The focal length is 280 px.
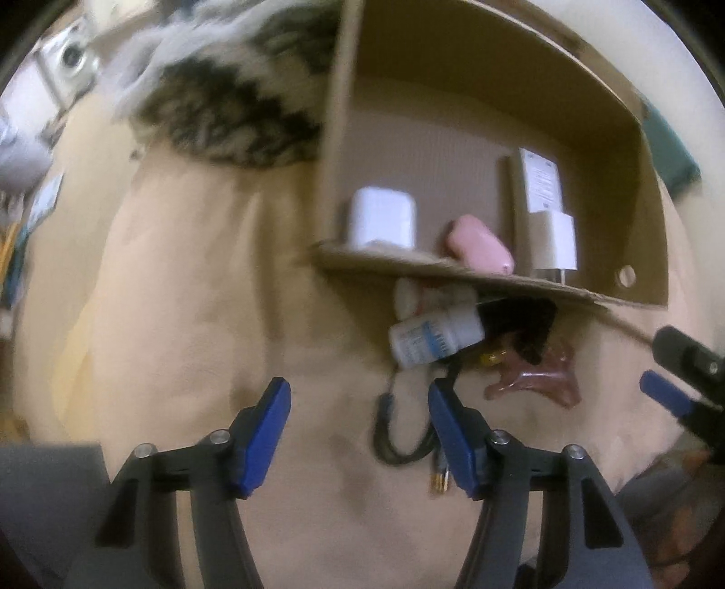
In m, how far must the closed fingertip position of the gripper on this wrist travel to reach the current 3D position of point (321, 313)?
0.050

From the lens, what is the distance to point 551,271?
168mm

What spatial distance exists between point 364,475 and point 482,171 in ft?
0.777

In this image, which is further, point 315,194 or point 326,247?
point 315,194

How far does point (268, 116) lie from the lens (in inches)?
6.38

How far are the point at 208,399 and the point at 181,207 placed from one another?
139mm

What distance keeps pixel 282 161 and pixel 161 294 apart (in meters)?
0.130

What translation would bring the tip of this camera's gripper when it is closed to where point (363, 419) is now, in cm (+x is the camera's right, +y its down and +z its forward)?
(0.2, 2.8, 1.9)

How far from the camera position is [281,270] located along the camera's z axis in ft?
0.539

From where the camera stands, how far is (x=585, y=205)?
213 millimetres

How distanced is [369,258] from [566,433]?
22.1 cm

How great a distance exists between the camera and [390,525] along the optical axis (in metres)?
0.132

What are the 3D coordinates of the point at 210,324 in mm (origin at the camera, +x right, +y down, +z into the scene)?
(-89, 10, 149)

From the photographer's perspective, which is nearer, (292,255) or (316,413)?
(316,413)

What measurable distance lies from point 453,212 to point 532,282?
0.367ft

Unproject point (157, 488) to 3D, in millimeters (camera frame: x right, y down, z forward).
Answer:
(-60, 54, 54)

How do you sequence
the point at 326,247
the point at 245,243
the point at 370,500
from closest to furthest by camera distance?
the point at 326,247
the point at 370,500
the point at 245,243

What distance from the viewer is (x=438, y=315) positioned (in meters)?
0.141

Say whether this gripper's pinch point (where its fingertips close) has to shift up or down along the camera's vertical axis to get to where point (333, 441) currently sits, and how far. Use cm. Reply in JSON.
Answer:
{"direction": "down", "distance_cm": 4.0}

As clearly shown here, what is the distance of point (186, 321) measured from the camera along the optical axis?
0.147m

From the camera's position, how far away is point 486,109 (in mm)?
191

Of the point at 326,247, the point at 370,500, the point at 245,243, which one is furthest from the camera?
the point at 245,243

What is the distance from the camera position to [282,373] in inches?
5.87

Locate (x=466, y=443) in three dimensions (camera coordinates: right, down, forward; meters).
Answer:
(0.033, 0.041, 0.073)

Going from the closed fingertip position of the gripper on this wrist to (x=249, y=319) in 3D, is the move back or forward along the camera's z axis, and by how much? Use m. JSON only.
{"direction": "forward", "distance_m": 0.023}

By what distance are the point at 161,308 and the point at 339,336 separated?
0.117 metres

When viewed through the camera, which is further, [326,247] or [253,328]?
[253,328]
